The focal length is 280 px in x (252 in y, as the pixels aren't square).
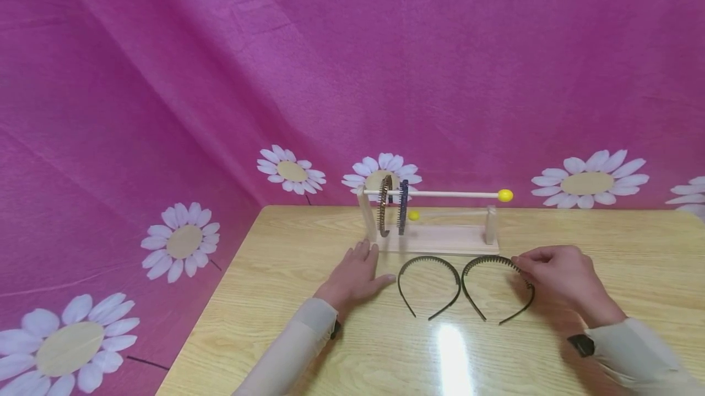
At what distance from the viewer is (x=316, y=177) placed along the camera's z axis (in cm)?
68.0

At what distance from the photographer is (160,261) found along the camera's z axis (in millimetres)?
519

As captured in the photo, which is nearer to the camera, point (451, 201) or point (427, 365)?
point (427, 365)

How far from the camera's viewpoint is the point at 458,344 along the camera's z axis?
1.551ft

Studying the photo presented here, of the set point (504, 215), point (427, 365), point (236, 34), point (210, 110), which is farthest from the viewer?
point (504, 215)

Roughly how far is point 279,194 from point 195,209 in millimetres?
240

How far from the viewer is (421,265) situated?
586 mm

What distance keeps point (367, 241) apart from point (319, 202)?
0.210 m

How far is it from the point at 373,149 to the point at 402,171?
9.0 cm

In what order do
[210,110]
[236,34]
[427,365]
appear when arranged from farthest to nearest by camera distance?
[210,110]
[427,365]
[236,34]

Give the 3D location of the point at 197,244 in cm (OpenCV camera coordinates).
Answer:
(-32.9, 11.2, 60.2)

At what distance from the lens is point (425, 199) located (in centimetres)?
66.9

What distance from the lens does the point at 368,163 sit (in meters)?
0.608

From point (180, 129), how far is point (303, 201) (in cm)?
35.3

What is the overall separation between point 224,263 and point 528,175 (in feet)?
2.383

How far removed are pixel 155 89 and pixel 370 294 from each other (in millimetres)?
595

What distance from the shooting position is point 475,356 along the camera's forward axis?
45.6cm

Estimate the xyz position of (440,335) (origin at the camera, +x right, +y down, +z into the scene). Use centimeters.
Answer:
(16.4, 26.8, 48.7)

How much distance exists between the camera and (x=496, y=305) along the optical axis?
49.8 centimetres

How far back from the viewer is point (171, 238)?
0.535 meters

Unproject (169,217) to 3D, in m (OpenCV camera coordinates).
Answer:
(-0.339, 0.040, 0.522)

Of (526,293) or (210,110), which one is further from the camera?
(210,110)

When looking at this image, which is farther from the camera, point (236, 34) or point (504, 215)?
point (504, 215)
